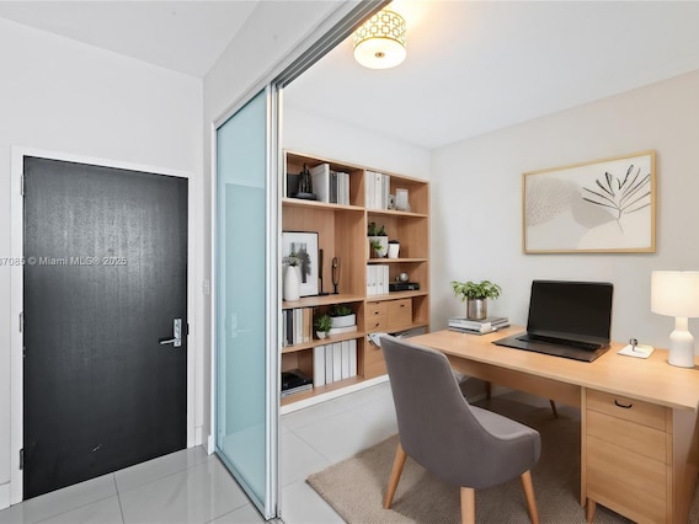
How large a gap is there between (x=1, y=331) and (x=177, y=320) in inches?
32.5

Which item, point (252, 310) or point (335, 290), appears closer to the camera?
point (252, 310)

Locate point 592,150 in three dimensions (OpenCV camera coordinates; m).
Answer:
(1.84, -0.84, 2.67)

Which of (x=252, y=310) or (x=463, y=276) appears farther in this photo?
(x=463, y=276)

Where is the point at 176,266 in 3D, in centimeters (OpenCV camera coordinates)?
(-113, 3, 243)

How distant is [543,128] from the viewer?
117 inches

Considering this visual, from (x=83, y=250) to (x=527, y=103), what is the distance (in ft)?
10.4

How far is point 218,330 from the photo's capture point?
2366 mm

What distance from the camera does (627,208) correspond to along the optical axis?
8.15ft

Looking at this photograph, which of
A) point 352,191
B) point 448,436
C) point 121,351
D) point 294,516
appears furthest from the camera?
point 352,191

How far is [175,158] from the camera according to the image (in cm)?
244

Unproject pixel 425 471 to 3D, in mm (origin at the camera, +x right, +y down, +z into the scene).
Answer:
(453, 1247, 2147)

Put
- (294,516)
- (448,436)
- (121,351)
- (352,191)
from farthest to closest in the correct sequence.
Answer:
(352,191) > (121,351) > (294,516) > (448,436)

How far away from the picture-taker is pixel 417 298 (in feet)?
12.7

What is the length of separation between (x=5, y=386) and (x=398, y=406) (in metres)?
2.01

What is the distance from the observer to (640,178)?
242 cm

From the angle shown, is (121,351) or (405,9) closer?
(405,9)

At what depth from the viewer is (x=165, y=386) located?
2403 mm

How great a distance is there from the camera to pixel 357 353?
3.41 meters

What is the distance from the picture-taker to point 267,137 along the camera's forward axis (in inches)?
70.6

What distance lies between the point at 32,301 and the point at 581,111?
381 cm

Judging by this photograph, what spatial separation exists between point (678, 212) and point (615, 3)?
54.7 inches

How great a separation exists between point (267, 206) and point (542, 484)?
2147mm
